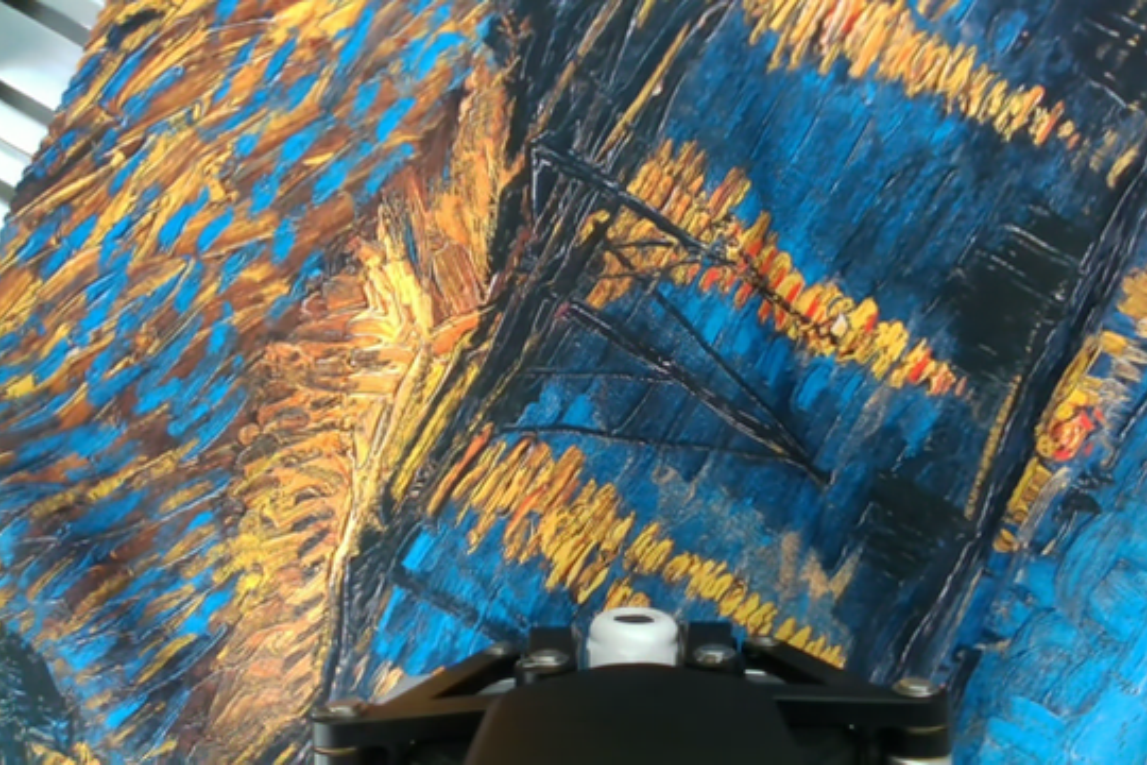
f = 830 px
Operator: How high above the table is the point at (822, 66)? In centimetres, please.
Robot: approx. 0.0 cm
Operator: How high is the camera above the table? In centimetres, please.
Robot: approx. 38.7 cm
